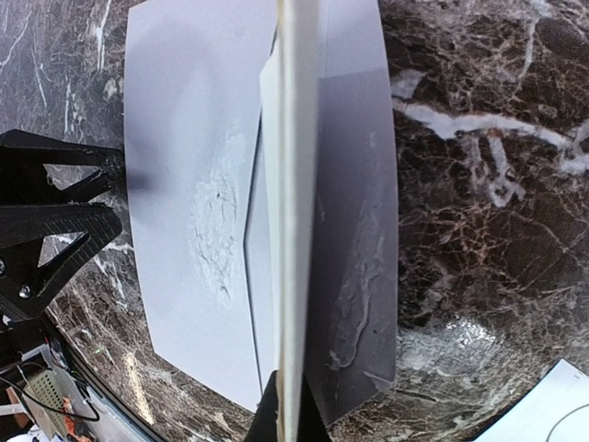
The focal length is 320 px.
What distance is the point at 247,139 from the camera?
0.372ft

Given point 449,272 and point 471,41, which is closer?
point 471,41

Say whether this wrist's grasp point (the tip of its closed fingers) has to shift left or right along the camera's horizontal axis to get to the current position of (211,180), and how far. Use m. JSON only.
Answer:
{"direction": "left", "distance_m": 0.031}

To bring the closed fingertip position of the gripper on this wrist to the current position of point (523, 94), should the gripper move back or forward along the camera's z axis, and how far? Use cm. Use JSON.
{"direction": "back", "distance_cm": 2.8}

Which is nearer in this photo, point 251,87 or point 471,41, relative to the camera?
point 471,41

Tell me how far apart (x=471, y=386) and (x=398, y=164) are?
0.289ft

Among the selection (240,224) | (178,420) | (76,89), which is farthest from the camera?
(178,420)

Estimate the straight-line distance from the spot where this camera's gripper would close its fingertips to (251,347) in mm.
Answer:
56

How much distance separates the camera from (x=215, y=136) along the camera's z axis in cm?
12.0

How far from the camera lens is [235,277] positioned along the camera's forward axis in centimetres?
13.6

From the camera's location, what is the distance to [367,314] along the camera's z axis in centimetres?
10.1

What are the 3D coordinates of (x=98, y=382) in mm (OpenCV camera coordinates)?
(-249, 214, 331)

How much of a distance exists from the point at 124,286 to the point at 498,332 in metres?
0.216

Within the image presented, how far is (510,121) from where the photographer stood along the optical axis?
7.0 centimetres

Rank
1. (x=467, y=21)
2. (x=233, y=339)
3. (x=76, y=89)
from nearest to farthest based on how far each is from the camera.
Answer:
(x=467, y=21)
(x=233, y=339)
(x=76, y=89)

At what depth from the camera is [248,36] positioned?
0.101 metres

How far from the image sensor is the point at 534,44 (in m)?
0.059

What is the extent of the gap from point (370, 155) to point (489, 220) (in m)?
0.042

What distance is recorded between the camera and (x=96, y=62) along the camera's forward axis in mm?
153

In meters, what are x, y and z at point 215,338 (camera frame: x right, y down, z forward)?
(-0.037, 0.062, 0.158)

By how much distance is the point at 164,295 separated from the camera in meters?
0.171

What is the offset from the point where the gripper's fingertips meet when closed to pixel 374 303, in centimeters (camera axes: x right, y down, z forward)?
(2.9, -2.5, 0.7)

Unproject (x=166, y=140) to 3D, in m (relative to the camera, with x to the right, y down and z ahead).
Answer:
(-0.055, -0.037, 0.135)

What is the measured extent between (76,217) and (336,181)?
10.4cm

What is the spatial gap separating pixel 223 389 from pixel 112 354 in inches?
6.35
